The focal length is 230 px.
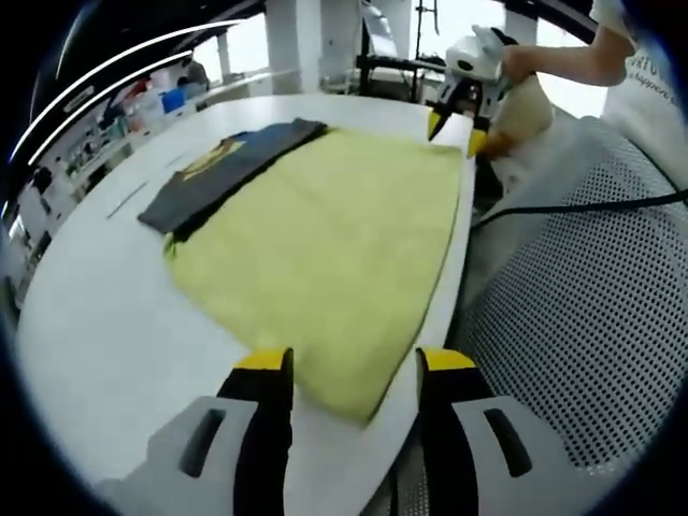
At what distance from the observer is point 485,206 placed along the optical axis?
919 millimetres

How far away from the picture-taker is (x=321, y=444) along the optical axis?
9.4 cm

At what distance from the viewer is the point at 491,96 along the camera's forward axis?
22.3 cm

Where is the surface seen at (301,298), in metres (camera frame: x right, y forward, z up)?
(-0.037, 0.157, -0.032)

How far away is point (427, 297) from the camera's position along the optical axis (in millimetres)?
157

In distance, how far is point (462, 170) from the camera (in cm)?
28.3

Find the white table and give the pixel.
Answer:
(97, 333)

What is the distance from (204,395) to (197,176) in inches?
12.28

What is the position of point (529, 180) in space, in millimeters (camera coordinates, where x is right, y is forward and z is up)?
(169, 163, 70)

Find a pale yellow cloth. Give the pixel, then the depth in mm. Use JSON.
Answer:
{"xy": [333, 237], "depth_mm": 195}

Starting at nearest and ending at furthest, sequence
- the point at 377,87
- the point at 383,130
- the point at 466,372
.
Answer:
the point at 466,372 → the point at 383,130 → the point at 377,87

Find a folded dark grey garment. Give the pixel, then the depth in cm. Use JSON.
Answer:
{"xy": [231, 167], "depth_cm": 28.5}

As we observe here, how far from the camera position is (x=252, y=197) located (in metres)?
0.238

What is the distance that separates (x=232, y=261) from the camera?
17.7cm

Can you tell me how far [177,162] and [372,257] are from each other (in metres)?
0.464

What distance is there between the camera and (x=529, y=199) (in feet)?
0.479

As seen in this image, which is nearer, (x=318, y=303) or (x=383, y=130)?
(x=318, y=303)

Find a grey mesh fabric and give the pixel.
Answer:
(581, 323)

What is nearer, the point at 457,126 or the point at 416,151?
the point at 416,151

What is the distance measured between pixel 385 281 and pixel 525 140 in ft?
3.049

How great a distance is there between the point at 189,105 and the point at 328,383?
8.897ft
